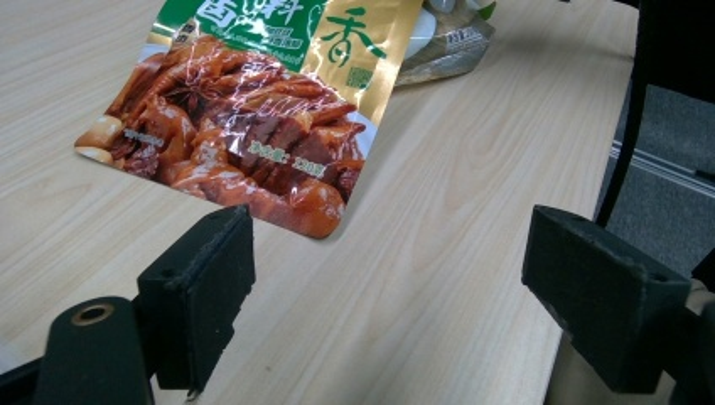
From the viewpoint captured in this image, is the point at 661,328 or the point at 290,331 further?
the point at 290,331

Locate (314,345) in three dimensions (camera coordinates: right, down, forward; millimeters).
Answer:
(-17, 58, 148)

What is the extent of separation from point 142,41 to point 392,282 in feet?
0.88

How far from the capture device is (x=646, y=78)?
11.33 inches

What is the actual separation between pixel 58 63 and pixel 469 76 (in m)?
0.30

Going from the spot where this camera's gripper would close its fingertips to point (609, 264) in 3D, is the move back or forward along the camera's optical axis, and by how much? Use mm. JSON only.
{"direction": "back", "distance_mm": 43}

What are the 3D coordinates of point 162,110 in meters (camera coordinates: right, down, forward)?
(-0.111, -0.052, 0.209)

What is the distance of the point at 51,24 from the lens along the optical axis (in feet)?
0.94

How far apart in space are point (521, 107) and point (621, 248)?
0.685ft

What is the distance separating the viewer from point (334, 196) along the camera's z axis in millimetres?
186

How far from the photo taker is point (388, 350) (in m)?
0.15

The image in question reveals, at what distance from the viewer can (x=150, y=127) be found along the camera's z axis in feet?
0.68

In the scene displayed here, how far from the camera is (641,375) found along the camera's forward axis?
2.61 inches

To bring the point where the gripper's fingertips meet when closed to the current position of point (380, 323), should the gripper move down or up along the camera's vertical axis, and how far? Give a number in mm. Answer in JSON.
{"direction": "down", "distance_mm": 45}

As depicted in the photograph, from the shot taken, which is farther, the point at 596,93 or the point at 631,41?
the point at 631,41

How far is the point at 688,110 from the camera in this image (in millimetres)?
1306

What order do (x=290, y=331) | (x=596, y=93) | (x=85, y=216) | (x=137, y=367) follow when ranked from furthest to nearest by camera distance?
(x=596, y=93) → (x=85, y=216) → (x=290, y=331) → (x=137, y=367)

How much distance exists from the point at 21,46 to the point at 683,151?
1.58 meters

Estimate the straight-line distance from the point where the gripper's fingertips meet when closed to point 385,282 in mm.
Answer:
62

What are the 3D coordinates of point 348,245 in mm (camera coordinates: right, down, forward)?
(-4, 21, 178)

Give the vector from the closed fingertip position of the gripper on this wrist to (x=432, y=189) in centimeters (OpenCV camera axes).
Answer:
(3.2, -1.3, 9.1)

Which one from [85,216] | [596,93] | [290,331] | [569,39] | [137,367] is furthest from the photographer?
[569,39]

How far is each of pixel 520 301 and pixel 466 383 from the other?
46mm

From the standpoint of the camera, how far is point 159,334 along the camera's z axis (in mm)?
66

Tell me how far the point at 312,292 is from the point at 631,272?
0.12 meters

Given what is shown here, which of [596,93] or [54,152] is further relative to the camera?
[596,93]

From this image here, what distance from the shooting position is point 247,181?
194mm
